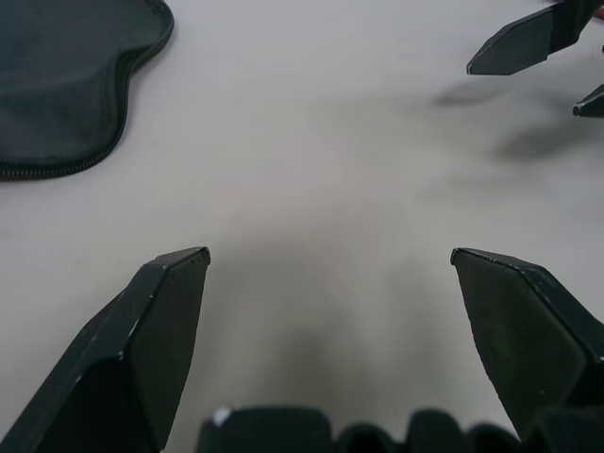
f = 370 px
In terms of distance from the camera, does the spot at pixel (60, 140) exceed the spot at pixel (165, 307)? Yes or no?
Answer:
yes
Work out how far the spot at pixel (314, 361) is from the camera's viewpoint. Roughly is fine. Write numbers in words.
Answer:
thirteen centimetres
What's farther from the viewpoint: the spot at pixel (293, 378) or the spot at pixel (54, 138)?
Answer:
the spot at pixel (54, 138)
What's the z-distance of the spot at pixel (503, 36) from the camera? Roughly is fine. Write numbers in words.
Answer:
twenty centimetres
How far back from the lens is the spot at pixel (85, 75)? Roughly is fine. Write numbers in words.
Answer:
twenty-two centimetres
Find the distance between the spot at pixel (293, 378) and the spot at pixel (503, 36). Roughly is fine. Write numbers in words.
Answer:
twenty centimetres
